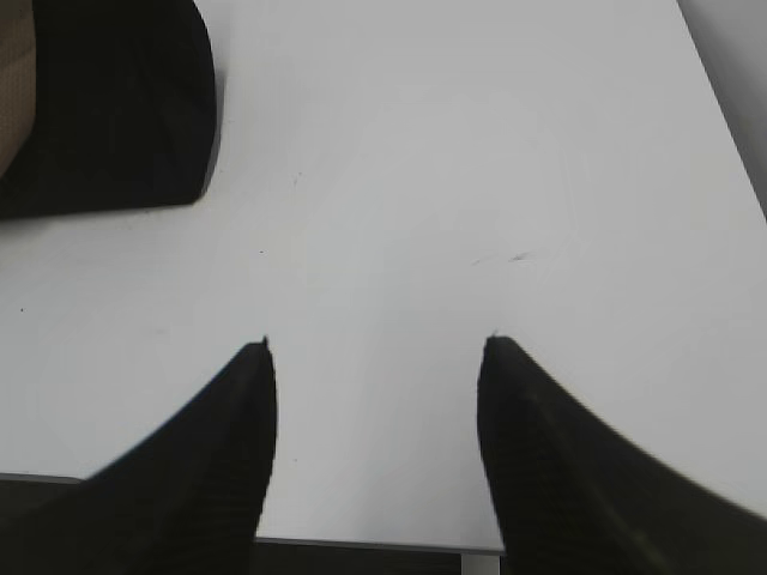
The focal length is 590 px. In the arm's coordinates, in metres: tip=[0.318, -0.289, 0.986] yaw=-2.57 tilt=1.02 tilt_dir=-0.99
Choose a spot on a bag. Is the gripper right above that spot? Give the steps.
Bag: at (109, 108)
Where the gripper would land: (380, 547)
Offset right in the picture ≈ -0.159 m
Offset up in the picture ≈ 0.233 m
Picture right, in the arm's axes = (cos(yaw), sin(yaw)) = (cos(-2.57), sin(-2.57)) = (-0.841, -0.541)
Picture up, in the arm's axes = (-sin(yaw), cos(yaw)) = (0.541, -0.841)
Move = offset right · picture right + offset up · picture up = -0.159 · (-0.841, -0.541) + 0.233 · (0.541, -0.841) = (0.260, -0.110) m
New position = tip + move = (0.318, -0.289) + (0.260, -0.110) = (0.578, -0.399) m
Length of the move = √(0.260² + (-0.110)²) = 0.282 m
Lined up (within 0.02 m)? 0.282 ≥ 0.02, so no
